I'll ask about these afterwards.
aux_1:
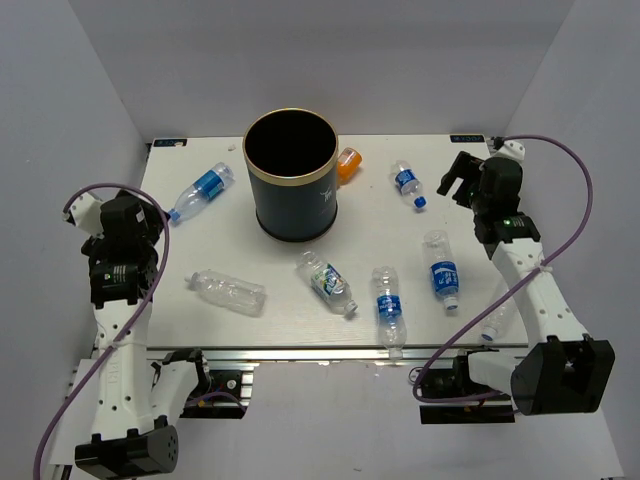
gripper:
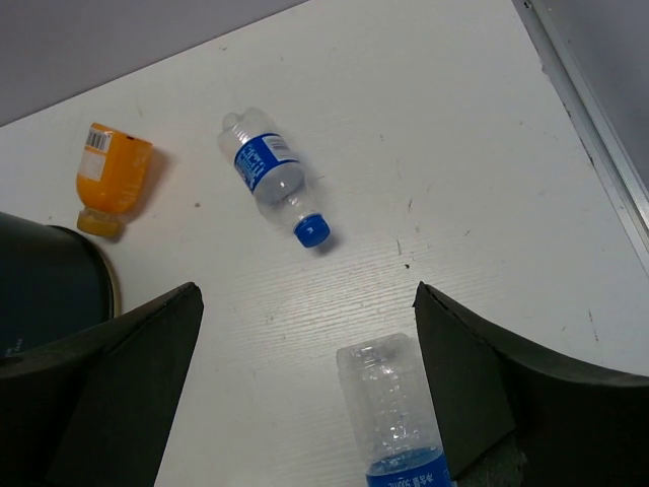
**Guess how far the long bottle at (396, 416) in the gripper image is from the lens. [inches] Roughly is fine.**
13 inches

